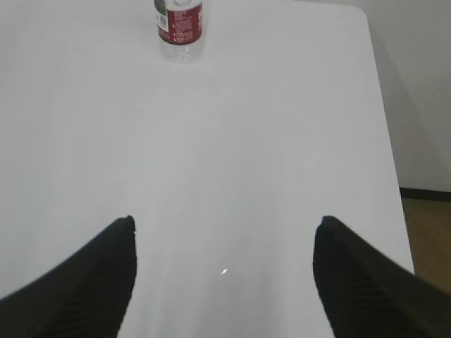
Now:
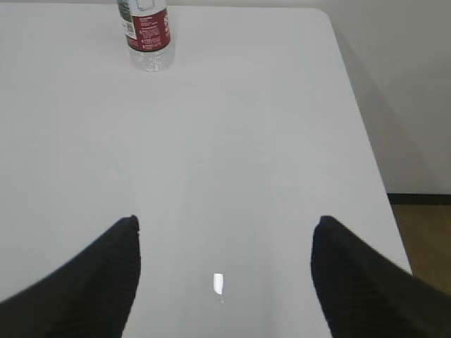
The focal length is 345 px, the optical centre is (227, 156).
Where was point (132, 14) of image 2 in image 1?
[166, 7]
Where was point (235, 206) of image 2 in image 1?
[256, 214]
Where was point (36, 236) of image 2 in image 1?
[66, 229]
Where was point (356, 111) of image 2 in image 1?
[385, 123]
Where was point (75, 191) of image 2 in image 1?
[103, 186]
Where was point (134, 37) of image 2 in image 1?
[167, 30]
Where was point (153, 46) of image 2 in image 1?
[184, 39]
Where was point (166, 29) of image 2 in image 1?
[199, 24]
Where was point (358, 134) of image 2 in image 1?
[384, 148]
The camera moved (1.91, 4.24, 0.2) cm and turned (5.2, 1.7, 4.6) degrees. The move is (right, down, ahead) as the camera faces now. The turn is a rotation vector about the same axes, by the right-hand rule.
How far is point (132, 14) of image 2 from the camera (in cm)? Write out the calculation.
Match in image 1: (166, 7)
Lens distortion: small
Without the rotation = (166, 7) rotated by (-5.2, -1.7, -4.6) degrees = (147, 48)
Disparity in y = 48 - 14 = 34 px
Pixels from centre = 48 - 156 = -108 px
Depth = (focal length * move down - pixels from centre * move ahead) / disparity = (345 * 4.24 - (-108) * 0.2) / 34 = (1462.8 - (-21.6)) / 34 = 1484.4 / 34 = 43.7 cm
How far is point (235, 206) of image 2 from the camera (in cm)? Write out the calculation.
Match in image 1: (256, 214)
Lens distortion: small
Without the rotation = (256, 214) rotated by (-5.2, -1.7, -4.6) degrees = (252, 244)
Disparity in y = 244 - 206 = 38 px
Pixels from centre = 244 - 156 = 88 px
Depth = (focal length * move down - pixels from centre * move ahead) / disparity = (345 * 4.24 - 88 * 0.2) / 38 = (1462.8 - 17.6) / 38 = 1445.2 / 38 = 38.0 cm
